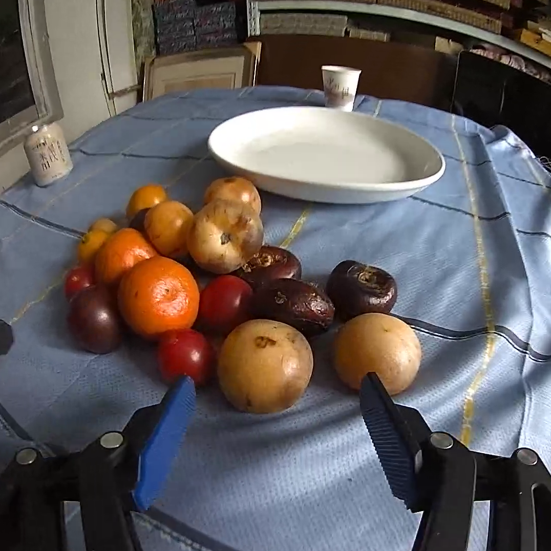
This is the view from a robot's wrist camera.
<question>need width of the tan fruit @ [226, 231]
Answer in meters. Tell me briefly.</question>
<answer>Just about 0.04 metres.</answer>
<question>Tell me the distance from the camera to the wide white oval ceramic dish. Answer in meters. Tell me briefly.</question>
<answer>Its depth is about 0.34 metres.</answer>
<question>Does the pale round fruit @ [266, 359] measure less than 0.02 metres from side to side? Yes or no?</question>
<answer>No</answer>
